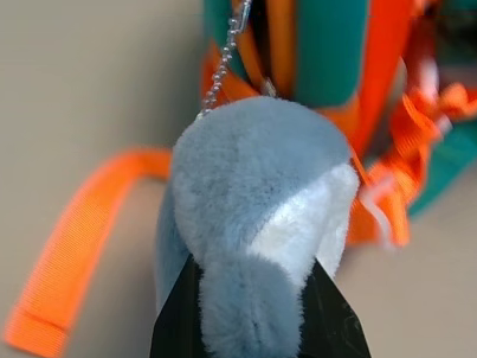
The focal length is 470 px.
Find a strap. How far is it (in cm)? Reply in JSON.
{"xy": [43, 315], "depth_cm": 22.6}
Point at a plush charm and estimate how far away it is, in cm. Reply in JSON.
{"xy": [262, 191], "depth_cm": 9.7}
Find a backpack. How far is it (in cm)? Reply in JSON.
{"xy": [343, 5], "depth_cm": 15.8}
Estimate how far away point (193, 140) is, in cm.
11.3
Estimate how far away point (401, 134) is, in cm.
21.8
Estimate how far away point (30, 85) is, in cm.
30.7
